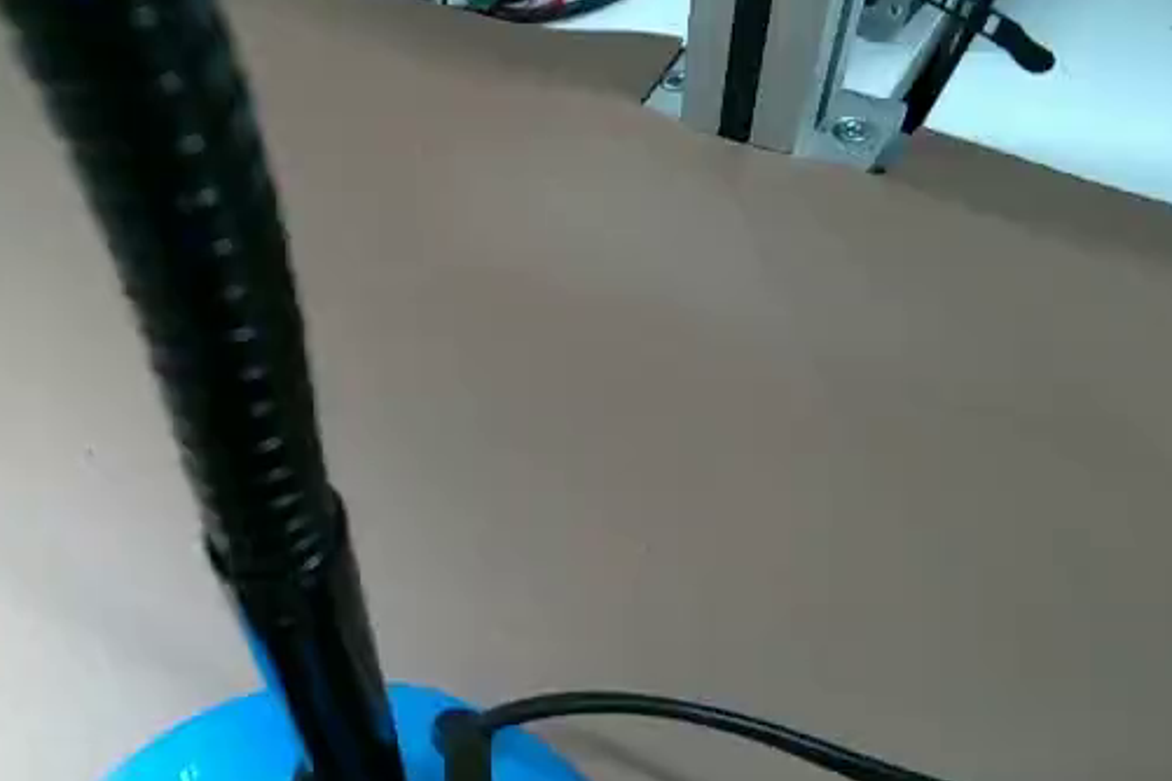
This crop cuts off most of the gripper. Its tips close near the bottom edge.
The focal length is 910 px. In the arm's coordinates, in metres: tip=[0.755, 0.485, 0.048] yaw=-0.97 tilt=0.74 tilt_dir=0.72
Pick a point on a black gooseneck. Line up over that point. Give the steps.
Black gooseneck: pixel (209, 316)
Going straight down, the gripper lands at: (407, 774)
Gap right in the image ≈ 0.007 m (measured parallel to the ground, though from here the point appears left of the landing spot)
Gap up in the image ≈ -0.004 m
Image right, in the arm's axes = (cos(yaw), sin(yaw)) = (cos(-0.97), sin(-0.97)) = (0.565, -0.825)
Image up, in the arm's axes = (-sin(yaw), cos(yaw)) = (0.825, 0.565)
Move = gap right × image right + gap up × image up = 0.007 × (0.565, -0.825) + (-0.004) × (0.825, 0.565) = (0.001, -0.008) m
Target = tip + move = (0.755, 0.485) + (0.001, -0.008) = (0.756, 0.477) m
Distance to move = √(0.001² + (-0.008)²) = 0.008 m
Lined up before the move (within 0.02 m)? 0.008 < 0.02, so yes
